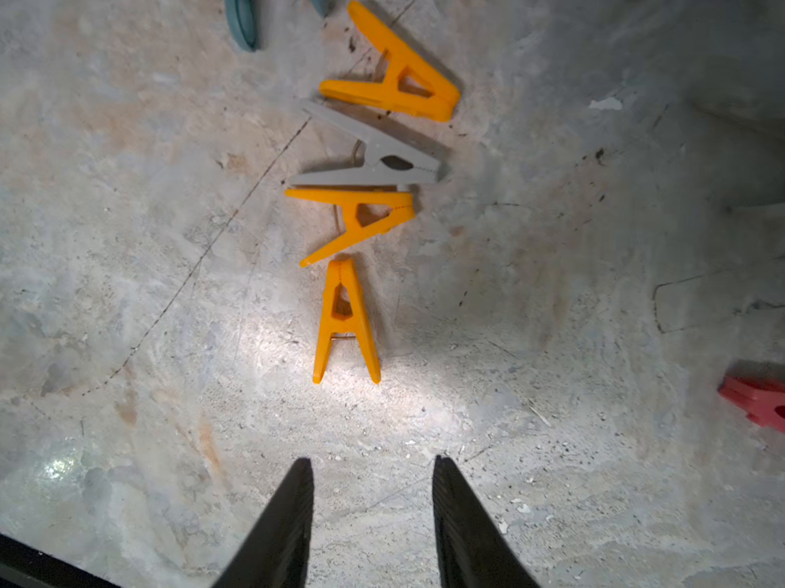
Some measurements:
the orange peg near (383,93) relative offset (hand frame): right by 0.6 centimetres / up by 9.2 centimetres / forward by 7.6 centimetres
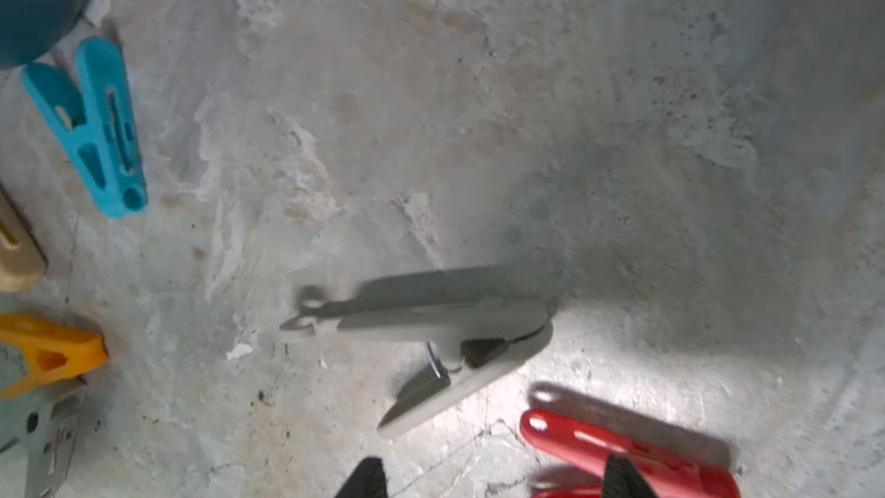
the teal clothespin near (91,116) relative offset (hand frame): left by 11.6 centimetres / up by 5.4 centimetres / forward by 7.0 centimetres
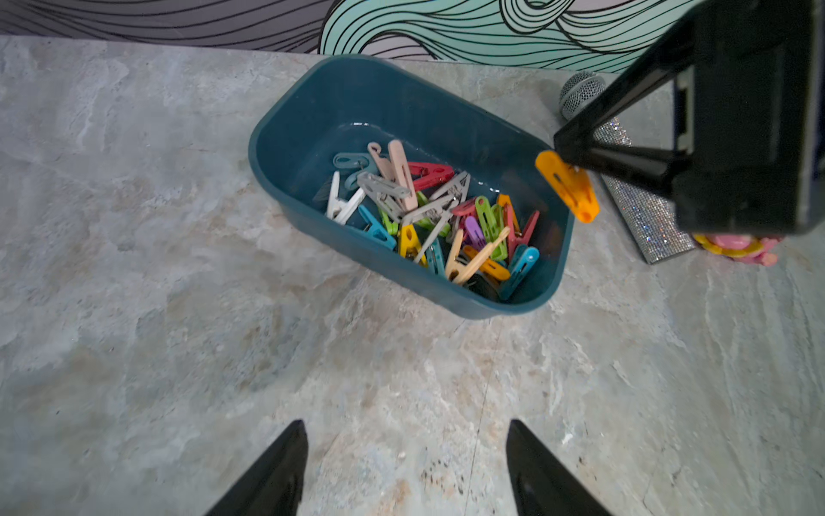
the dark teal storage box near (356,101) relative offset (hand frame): left by 4.9 centimetres / up by 9.2 centimetres / forward by 25.7 centimetres
